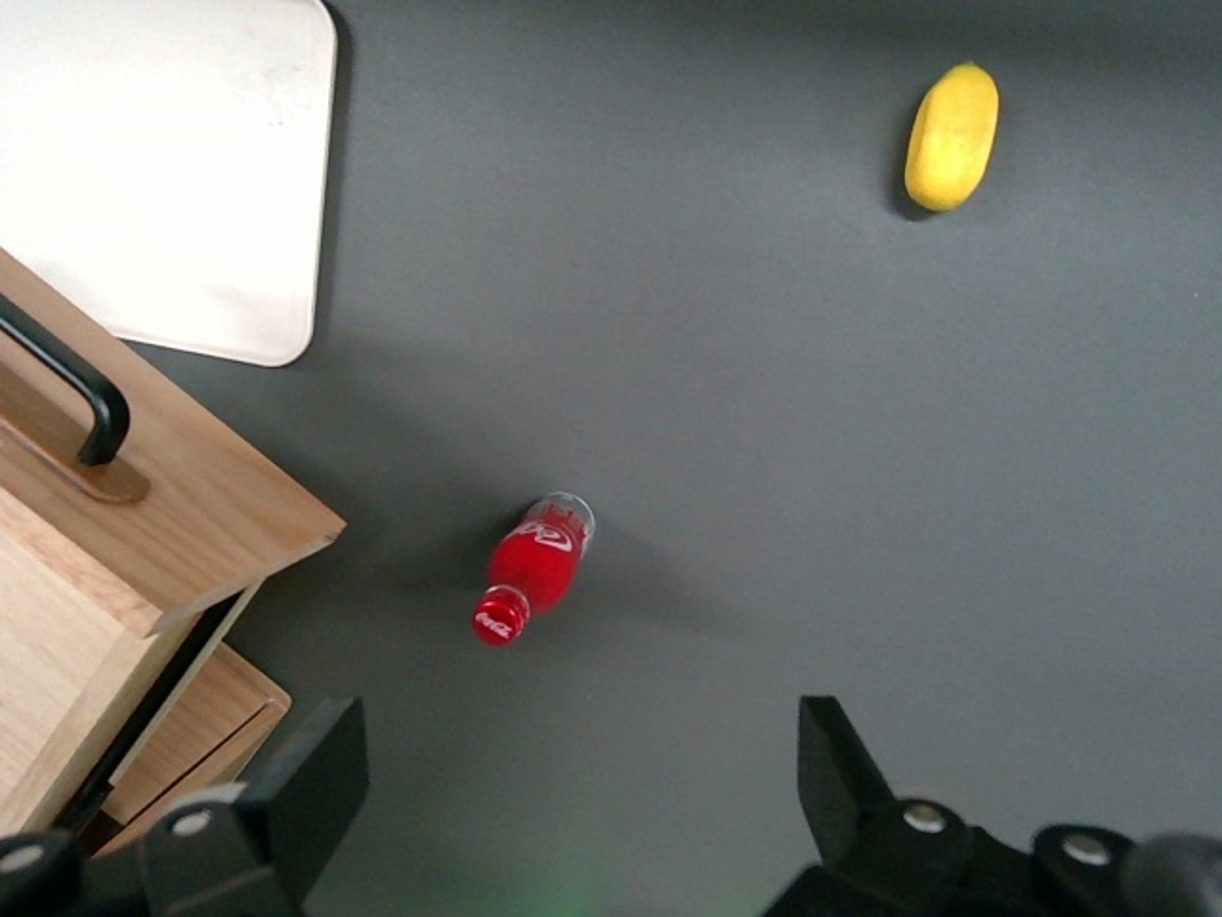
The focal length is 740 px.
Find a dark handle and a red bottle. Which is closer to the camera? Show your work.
Dark handle: at (111, 419), depth ≈ 30.2 cm
Red bottle: at (537, 558), depth ≈ 45.3 cm
Comparison: 30.2 < 45.3
Closer: dark handle
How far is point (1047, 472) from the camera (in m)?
0.541
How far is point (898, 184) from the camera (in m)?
0.510
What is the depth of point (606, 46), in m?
0.508
